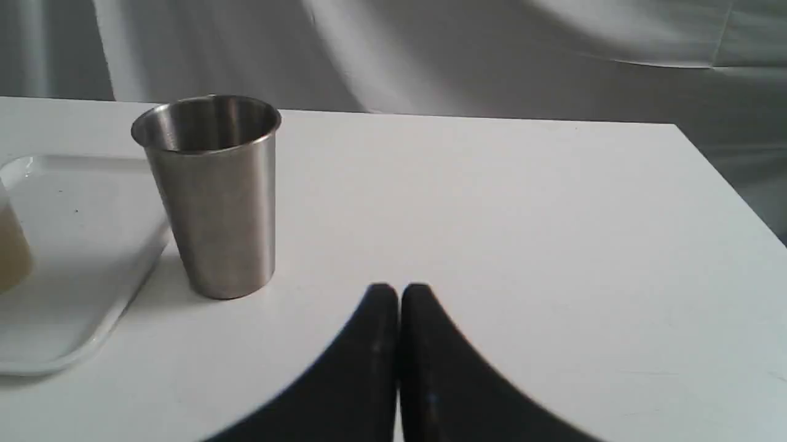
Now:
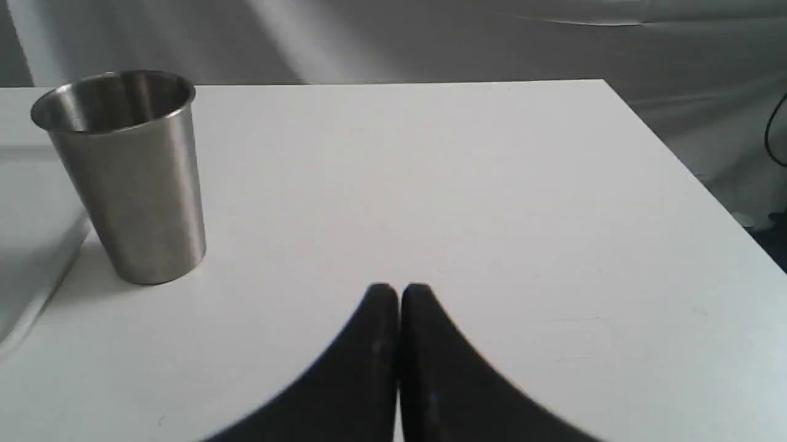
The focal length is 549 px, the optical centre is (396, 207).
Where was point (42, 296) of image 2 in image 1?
[121, 303]
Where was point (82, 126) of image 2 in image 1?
[174, 146]
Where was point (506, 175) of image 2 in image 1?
[572, 216]
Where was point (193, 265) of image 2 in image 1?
[262, 283]
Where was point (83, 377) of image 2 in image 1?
[155, 385]
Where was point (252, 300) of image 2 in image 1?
[316, 323]
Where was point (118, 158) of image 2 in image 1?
[207, 179]
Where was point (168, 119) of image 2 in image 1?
[256, 144]
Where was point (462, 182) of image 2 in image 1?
[526, 220]
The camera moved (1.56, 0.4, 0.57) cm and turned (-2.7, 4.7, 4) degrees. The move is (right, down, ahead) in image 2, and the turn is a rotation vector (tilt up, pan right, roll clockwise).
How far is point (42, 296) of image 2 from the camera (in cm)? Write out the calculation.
Same point in image 1: (121, 303)
Lens distortion: small
Without the rotation = (121, 303) rotated by (2.7, -4.7, -4) degrees = (72, 301)
Parallax in x = 72 - 42 = 30 px
Pixels from centre = 72 - 396 = -324 px
Depth = (focal length · move right - pixels from centre · move ahead) / parallax = (549 · 1.56 - (-324) · 0.57) / 30 = (856.44 - (-184.68)) / 30 = 1041.12 / 30 = 34.7 cm
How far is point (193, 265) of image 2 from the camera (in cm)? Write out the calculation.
Same point in image 1: (262, 283)
Lens distortion: small
Without the rotation = (262, 283) rotated by (2.7, -4.7, -4) degrees = (219, 269)
Parallax in x = 219 - 193 = 26 px
Pixels from centre = 219 - 396 = -177 px
Depth = (focal length · move right - pixels from centre · move ahead) / parallax = (549 · 1.56 - (-177) · 0.57) / 26 = (856.44 - (-100.89)) / 26 = 957.33 / 26 = 36.8 cm
